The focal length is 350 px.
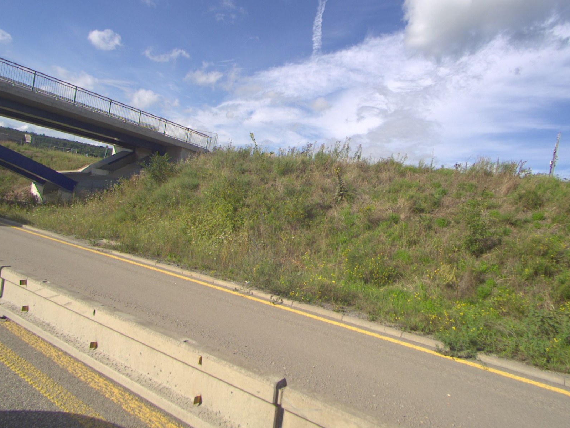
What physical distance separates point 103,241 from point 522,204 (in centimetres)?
1333

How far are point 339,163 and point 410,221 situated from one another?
18.9 feet

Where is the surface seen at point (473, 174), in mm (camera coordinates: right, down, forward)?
(7201, -1445, 13195)

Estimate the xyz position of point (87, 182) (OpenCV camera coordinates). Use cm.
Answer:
(-1592, -248, 2924)

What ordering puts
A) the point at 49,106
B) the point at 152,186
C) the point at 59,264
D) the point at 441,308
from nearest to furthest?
the point at 441,308
the point at 59,264
the point at 152,186
the point at 49,106

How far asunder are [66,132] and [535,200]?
37102 millimetres

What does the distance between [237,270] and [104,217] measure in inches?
371

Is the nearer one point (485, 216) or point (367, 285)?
point (367, 285)

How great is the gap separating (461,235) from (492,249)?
95 cm

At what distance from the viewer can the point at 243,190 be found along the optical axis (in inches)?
529

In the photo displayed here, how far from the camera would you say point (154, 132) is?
30687mm

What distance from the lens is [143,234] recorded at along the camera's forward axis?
10227 millimetres

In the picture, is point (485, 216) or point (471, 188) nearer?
point (485, 216)

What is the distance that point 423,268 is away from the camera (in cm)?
855

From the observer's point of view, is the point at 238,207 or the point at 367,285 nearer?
the point at 367,285

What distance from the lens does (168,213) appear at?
50.9 ft

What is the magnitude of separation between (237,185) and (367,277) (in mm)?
8765

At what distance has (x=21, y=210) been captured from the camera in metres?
15.6

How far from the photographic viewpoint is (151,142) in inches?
1316

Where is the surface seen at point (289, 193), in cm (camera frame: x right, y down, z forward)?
(18, -79, 1419)

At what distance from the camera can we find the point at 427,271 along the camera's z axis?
8.45 m

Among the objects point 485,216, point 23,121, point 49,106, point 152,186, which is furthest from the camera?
point 23,121

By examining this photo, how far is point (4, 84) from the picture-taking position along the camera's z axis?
873 inches
